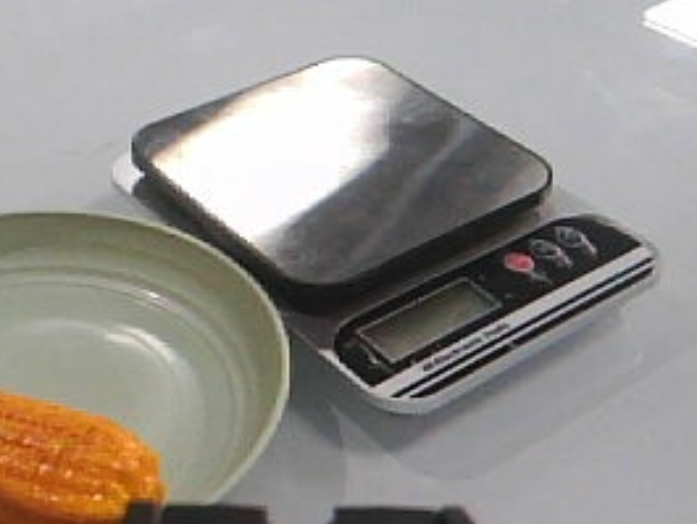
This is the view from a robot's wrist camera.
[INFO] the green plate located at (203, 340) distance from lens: 0.48 m
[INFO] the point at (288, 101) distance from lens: 0.58 m
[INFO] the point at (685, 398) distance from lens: 0.48 m
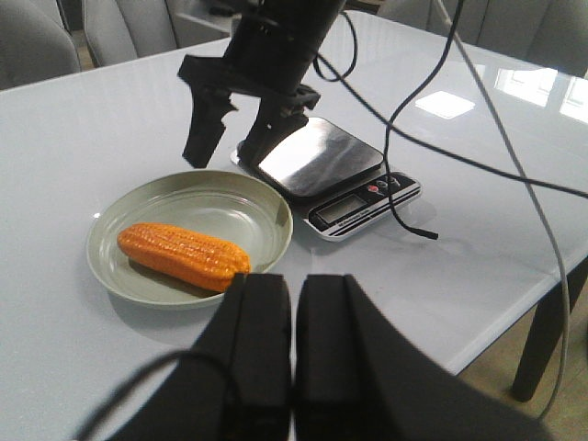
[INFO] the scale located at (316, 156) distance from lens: 0.53 m
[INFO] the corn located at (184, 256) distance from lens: 0.39 m
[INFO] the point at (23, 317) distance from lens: 0.39 m
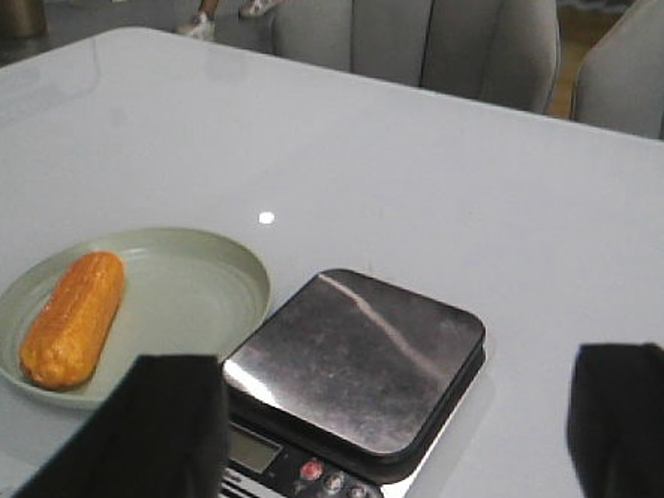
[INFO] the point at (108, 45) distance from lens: 1.11 m
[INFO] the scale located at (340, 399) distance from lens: 0.45 m
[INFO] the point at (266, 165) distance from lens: 0.79 m
